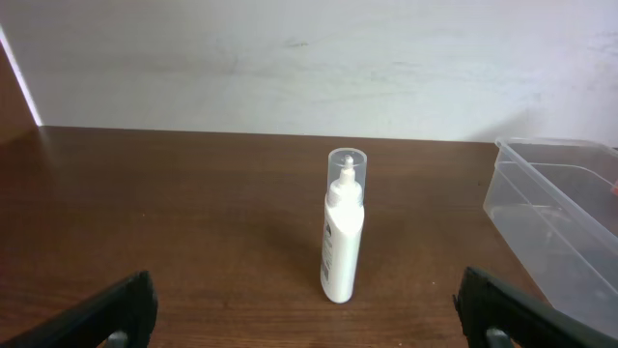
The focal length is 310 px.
where is the bottle relative to the camera? answer as x, y, z in centimetres, using x right, y down, z forward.
2.6, 2.8, 24.5
